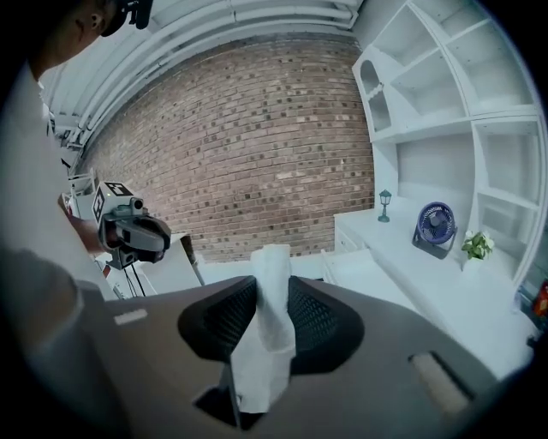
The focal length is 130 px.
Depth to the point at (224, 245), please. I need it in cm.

Close to 117.9 centimetres.

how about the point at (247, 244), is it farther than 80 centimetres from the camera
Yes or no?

yes

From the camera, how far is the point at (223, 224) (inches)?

Estimated at 43.9 inches.

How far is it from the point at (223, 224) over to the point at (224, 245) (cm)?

22.1 centimetres or so.

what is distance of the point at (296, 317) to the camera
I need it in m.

Looks like 0.091 metres.

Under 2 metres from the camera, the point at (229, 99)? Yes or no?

yes

